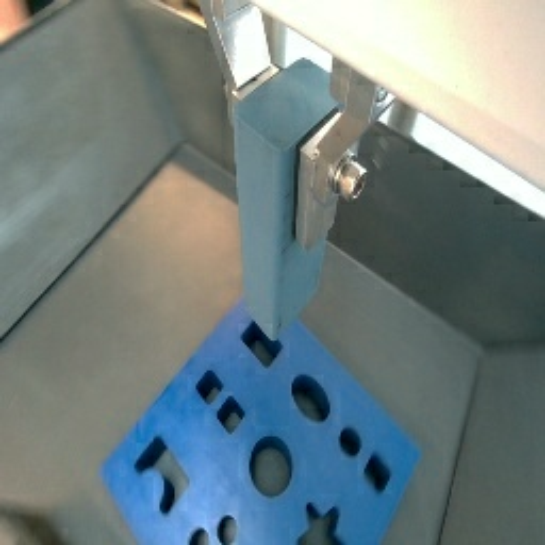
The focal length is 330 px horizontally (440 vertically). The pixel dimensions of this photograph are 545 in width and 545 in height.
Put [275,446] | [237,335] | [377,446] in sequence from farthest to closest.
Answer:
[237,335] > [275,446] > [377,446]

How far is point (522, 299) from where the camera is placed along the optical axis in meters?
0.37

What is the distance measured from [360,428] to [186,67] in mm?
444

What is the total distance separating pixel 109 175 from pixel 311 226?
452mm

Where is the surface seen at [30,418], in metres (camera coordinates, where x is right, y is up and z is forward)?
(-0.275, -0.128, 0.384)

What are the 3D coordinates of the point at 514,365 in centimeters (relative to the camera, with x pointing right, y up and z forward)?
(29.1, -8.2, 38.6)

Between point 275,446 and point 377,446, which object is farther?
point 275,446

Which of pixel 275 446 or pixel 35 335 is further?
pixel 35 335

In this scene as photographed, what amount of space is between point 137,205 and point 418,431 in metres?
0.46

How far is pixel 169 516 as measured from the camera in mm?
305

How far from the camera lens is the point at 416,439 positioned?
38.6 cm

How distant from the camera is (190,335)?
431mm

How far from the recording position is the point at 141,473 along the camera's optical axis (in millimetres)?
319

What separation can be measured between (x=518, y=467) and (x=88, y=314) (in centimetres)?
50.9

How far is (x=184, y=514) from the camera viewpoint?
30.7 cm

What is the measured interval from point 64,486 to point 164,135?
0.40 meters

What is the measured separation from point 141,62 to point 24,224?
9.82 inches

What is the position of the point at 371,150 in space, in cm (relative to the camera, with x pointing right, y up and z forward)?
(12.6, 11.0, 39.9)

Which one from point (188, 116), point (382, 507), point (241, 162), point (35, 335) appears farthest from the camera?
point (188, 116)

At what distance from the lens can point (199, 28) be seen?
1.491 feet

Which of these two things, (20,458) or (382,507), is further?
(20,458)

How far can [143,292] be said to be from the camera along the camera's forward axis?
45.4 cm

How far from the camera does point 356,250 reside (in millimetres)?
477
